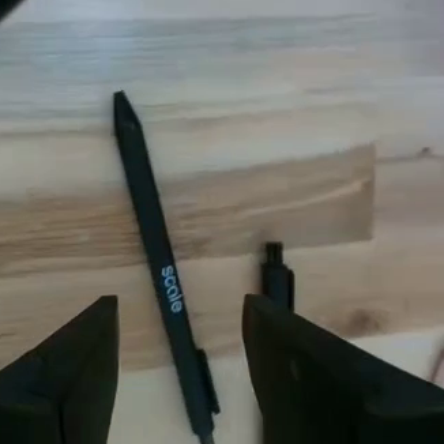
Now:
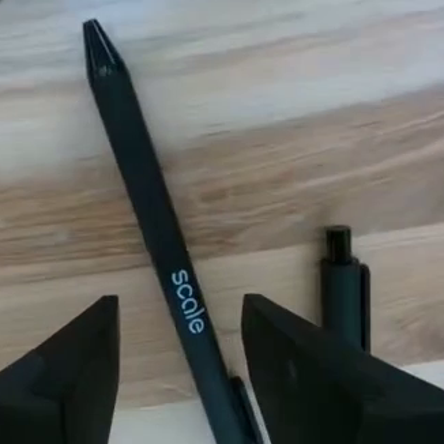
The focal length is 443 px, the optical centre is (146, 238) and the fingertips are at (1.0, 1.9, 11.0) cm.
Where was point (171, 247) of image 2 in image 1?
[162, 249]
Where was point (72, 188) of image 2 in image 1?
[93, 203]
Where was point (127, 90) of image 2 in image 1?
[140, 139]
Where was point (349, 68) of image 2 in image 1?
[284, 136]
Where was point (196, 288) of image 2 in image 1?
[177, 279]
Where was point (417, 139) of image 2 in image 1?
[327, 186]
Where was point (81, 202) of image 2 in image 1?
[98, 213]
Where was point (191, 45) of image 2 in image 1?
[180, 112]
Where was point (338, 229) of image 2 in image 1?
[274, 243]
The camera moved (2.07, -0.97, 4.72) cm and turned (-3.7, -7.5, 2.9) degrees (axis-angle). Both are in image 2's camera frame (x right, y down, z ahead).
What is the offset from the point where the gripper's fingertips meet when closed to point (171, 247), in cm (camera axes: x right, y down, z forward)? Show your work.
Match in image 1: (162, 249)
Lens distortion: small
With the camera's turn undone = (162, 249) rotated by (3.7, 7.5, -2.9) degrees = (221, 218)
Parallax in x = 221 - 171 = 50 px
Pixels from centre = 221 - 146 = 75 px
Depth = (focal length · move right - pixels from centre · move ahead) / parallax = (443 · 2.07 - 75 · 4.72) / 50 = (917.01 - 354) / 50 = 563.01 / 50 = 11.3 cm
Right of the camera = (x - centre x) · depth / focal length = (171 - 146) · 11.3 / 443 = 0.6 cm
Down from the camera = (y - centre y) · depth / focal length = (247 - 238) · 11.3 / 443 = 0.2 cm
From the fingertips = (right, down, depth) - fingertips = (0.6, 0.2, 11.3) - (1.0, 1.9, 11.0) = (-0.4, -1.7, 0.3) cm
Between the fingers? maybe
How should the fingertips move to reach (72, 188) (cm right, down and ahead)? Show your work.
Match in image 1: (93, 203)
Lens distortion: small
With the camera's turn undone = (93, 203) rotated by (3.7, 7.5, -2.9) degrees = (149, 176)
Parallax in x = 149 - 72 = 77 px
Pixels from centre = 149 - 146 = 3 px
Depth = (focal length · move right - pixels from centre · move ahead) / parallax = (443 · 2.07 - 3 · 4.72) / 77 = (917.01 - 14.16) / 77 = 902.85 / 77 = 11.7 cm
Right of the camera = (x - centre x) · depth / focal length = (72 - 146) · 11.7 / 443 = -2.0 cm
Down from the camera = (y - centre y) · depth / focal length = (188 - 238) · 11.7 / 443 = -1.3 cm
From the fingertips = (right, down, depth) - fingertips = (-2.0, -1.3, 11.7) - (1.0, 1.9, 11.0) = (-3.0, -3.2, 0.7) cm
Between the fingers? no
